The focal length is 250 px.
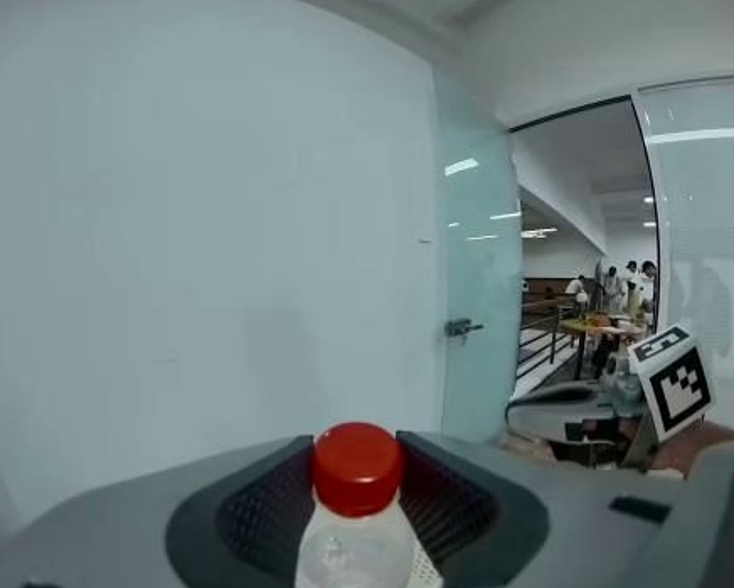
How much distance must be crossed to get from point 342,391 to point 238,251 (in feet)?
2.134

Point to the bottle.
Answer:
(359, 560)

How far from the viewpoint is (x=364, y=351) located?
102.5cm

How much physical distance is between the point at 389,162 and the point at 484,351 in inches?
46.79

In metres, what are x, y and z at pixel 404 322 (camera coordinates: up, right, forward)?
(-0.131, 0.175, 1.153)

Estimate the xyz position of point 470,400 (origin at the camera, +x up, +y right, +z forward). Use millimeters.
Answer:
(-637, 632, 1409)

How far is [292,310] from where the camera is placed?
2.765 ft

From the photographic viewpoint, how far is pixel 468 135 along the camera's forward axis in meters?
1.362

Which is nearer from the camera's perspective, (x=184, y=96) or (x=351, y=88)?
(x=184, y=96)

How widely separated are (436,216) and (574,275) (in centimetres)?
592.7

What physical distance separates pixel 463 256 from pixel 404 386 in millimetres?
746

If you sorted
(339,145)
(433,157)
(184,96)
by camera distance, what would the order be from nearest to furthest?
(184,96) < (339,145) < (433,157)

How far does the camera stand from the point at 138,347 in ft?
1.847

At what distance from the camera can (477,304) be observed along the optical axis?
1.408 metres

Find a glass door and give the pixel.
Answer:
(480, 280)

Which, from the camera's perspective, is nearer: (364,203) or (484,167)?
(364,203)

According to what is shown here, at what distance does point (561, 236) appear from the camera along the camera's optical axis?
5202mm

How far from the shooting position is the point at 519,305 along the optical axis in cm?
173.9

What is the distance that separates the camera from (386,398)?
1.106m
